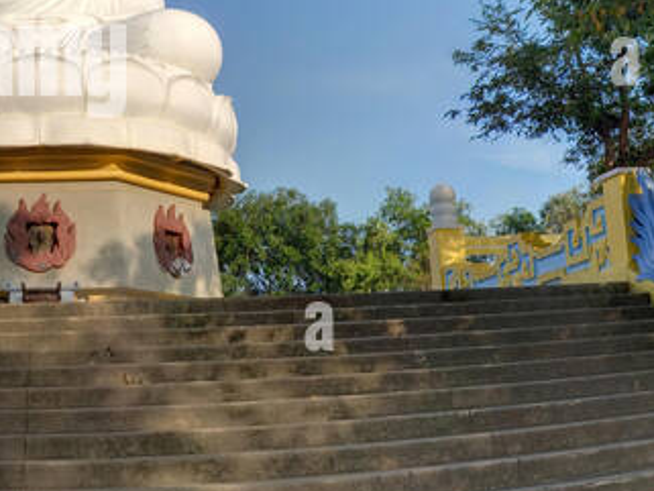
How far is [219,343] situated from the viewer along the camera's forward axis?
7.48 metres

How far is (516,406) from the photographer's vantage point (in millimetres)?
7114

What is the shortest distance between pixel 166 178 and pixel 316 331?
4602 millimetres

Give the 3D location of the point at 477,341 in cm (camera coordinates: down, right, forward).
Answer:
(58, 86, 839)

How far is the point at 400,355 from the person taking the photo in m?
7.70

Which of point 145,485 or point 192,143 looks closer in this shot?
point 145,485

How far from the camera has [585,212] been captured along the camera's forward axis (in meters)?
10.9

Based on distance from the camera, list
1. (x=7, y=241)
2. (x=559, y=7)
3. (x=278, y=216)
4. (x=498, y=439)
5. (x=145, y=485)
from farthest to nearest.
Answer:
(x=278, y=216), (x=559, y=7), (x=7, y=241), (x=498, y=439), (x=145, y=485)

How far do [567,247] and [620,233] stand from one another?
84 cm

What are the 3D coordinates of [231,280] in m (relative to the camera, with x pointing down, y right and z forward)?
(0.73, -2.10, 27.47)

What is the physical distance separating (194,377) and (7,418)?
1.16 m

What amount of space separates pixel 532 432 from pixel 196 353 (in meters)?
1.81

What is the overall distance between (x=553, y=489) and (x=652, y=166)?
49.1 feet

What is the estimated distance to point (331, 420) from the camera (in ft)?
21.2

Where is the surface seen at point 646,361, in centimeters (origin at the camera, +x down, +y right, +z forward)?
(69, 187, 865)

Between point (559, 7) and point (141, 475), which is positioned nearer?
point (141, 475)

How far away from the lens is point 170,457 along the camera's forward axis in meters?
5.84

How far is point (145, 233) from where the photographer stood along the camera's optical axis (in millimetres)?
11625

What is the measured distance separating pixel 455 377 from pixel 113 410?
7.06 ft

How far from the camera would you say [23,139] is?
11.0m

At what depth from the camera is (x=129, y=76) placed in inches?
452

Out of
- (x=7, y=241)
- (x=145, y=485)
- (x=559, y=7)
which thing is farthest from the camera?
(x=559, y=7)
